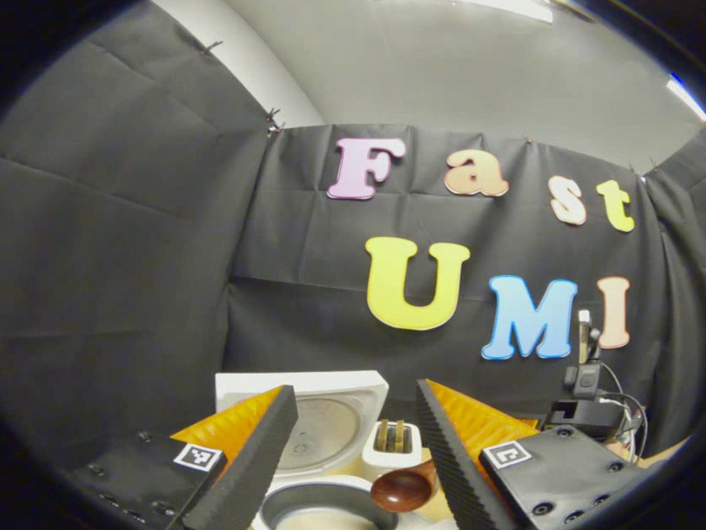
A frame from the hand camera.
[request] I want to know how far point 462,165 is from the camera. (Unit: cm) A rough figure will do. Tell me briefly.
[reply] The camera depth at point 462,165 is 100 cm.
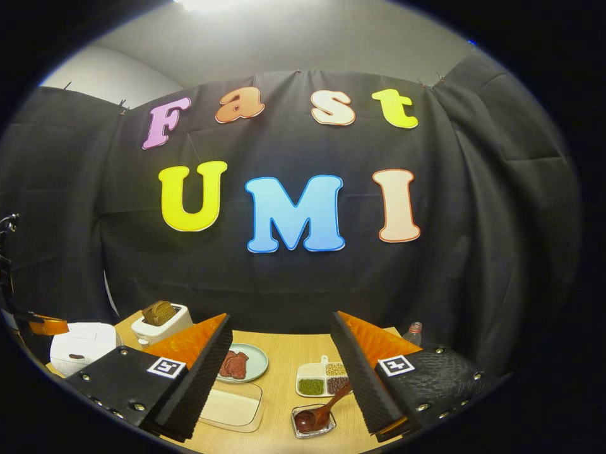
[request] I want to know how far point 423,291 is from the camera. (Unit: cm) A rough figure will do. Tell me briefly.
[reply] The camera depth at point 423,291 is 68 cm.
